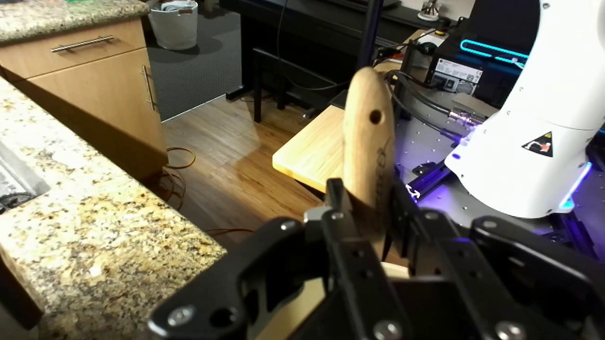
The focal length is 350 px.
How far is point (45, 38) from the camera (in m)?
1.044
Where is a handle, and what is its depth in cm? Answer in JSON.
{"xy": [368, 123], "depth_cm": 14.1}
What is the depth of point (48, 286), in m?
0.417
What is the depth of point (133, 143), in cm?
149.7
